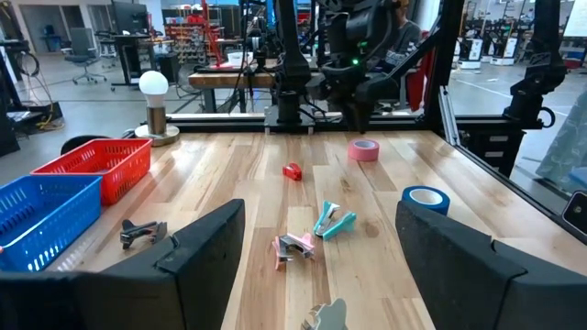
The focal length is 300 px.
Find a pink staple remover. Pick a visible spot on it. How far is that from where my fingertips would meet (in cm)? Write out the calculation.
Where the fingertips would meet: at (323, 220), depth ≈ 11.0 cm
Pink staple remover: at (286, 242), depth ≈ 34.7 cm
Ahead = object depth - fingertip depth = 34.7 - 11.0 = 23.7 cm
Right of the fingertips ≈ -2.1 cm
Down from the fingertips ≈ 6.7 cm
Distance = √(ahead² + right² + down²) = √(23.7² + (-2.1)² + 6.7²) = 24.7 cm
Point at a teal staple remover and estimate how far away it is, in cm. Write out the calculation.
Location: (328, 225)
Edges: (319, 218), (351, 230)
Size in the image = √((351 - 319)² + (230 - 218)²) = 34 px
Actual size ≈ 4.4 cm
Distance from the camera = focal length × actual size / size in the image = 300 × 4.4 / 34 = 38.8 cm
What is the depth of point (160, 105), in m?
0.662
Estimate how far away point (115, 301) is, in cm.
4.1
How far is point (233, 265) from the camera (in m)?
0.093
